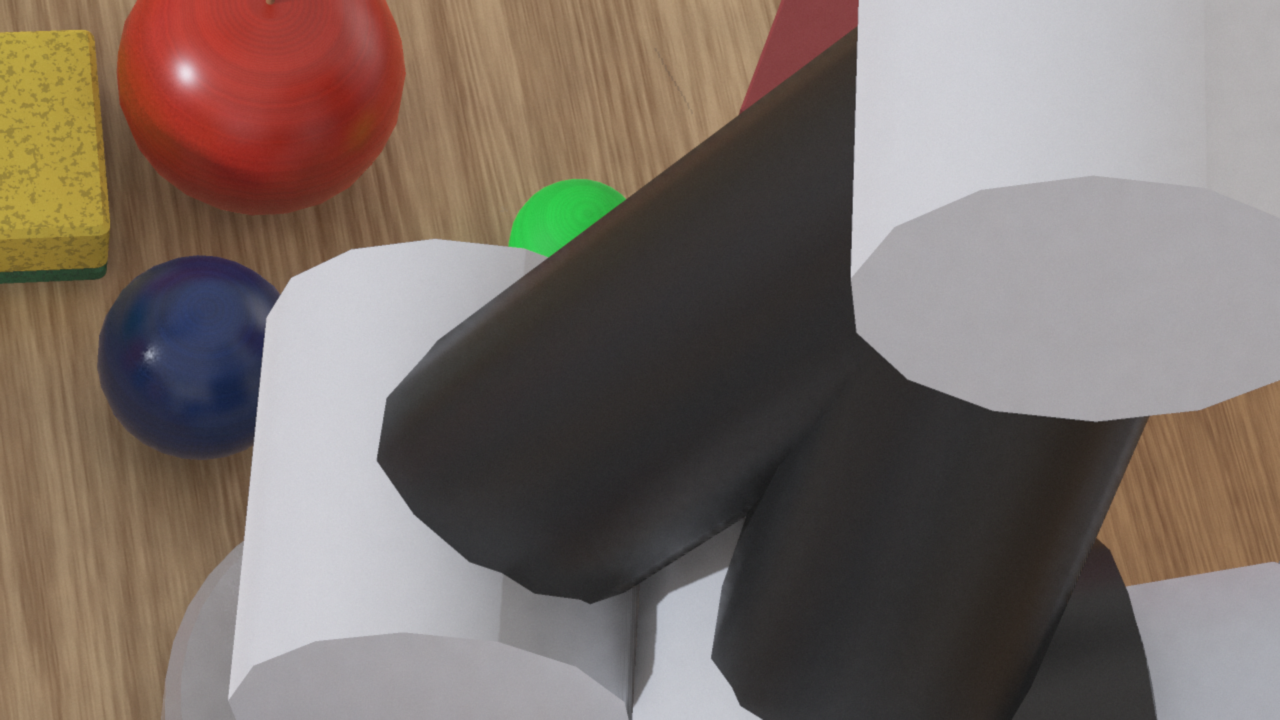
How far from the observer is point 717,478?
0.998m

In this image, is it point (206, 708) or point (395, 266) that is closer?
point (395, 266)

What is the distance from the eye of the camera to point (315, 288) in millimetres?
1101

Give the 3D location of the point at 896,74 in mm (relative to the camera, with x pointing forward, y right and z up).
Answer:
(887, 51, 56)

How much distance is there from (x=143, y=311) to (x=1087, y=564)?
0.296m

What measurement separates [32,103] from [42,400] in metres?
0.085

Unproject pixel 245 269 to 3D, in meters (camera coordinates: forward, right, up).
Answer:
(1.240, -0.109, 0.025)

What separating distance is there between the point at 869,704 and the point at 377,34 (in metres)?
0.330

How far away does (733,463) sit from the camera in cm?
99.1

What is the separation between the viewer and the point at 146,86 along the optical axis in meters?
1.254

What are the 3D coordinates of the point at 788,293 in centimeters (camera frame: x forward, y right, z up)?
(94.6, 3.1, 1.4)

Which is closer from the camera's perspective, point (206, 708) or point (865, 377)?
point (865, 377)

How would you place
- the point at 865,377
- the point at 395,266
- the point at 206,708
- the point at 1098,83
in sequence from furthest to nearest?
the point at 206,708 → the point at 395,266 → the point at 865,377 → the point at 1098,83

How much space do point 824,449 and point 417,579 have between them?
0.401ft

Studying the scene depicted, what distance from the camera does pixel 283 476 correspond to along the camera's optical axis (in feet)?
3.545

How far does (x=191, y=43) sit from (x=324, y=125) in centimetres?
4.3

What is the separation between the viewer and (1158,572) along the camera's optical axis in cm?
223.6

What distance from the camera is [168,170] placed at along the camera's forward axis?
1.266m

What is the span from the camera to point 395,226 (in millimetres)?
1307

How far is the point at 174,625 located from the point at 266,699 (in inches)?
6.54

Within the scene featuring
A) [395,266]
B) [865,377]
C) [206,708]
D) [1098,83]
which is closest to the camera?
[1098,83]

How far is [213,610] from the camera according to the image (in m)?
1.203
